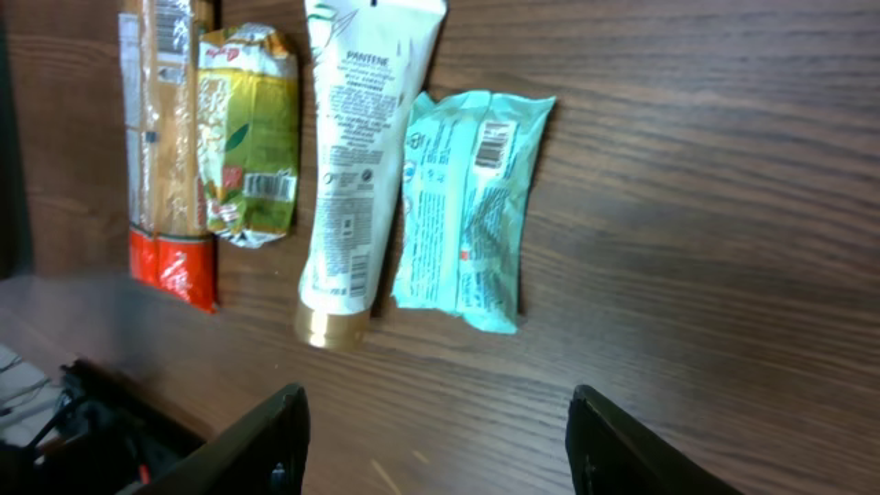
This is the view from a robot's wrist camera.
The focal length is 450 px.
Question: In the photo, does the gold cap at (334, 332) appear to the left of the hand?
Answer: Yes.

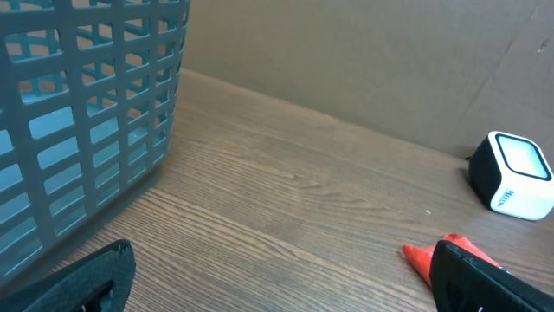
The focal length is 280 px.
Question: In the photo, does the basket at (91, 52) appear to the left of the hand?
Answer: Yes.

